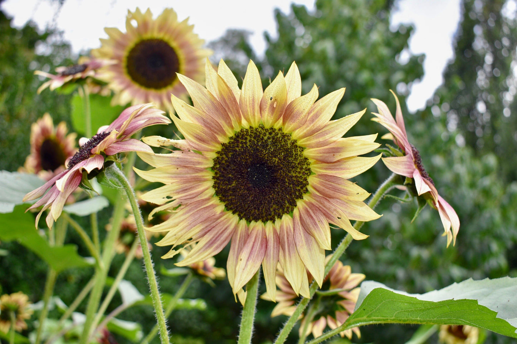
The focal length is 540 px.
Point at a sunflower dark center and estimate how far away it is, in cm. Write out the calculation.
Position in the image: (261, 173)
Opposite edges: (214, 188), (308, 160)
Apparent span = √((308 − 214)² + (188 − 160)²) = 98 px
Physical span ≈ 5.9 cm
Distance = focal length × physical span / apparent span = 540 × 5.9 / 98 = 32.5 cm
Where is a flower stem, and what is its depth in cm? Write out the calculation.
Position in the image: (145, 250)
Opposite edges: (113, 164), (168, 343)
Apparent span = √((168 − 113)² + (343 − 164)²) = 187 px
Physical span ≈ 10.3 cm
Distance = focal length × physical span / apparent span = 540 × 10.3 / 187 = 29.7 cm
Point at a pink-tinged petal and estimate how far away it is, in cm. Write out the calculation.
Position in the image: (270, 259)
Opposite edges: (270, 221), (271, 299)
Apparent span = √((271 − 270)² + (299 − 221)²) = 78 px
Physical span ≈ 4.6 cm
Distance = focal length × physical span / apparent span = 540 × 4.6 / 78 = 31.8 cm
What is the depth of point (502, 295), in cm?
30.8
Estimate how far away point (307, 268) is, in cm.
29.8
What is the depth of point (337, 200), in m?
0.31
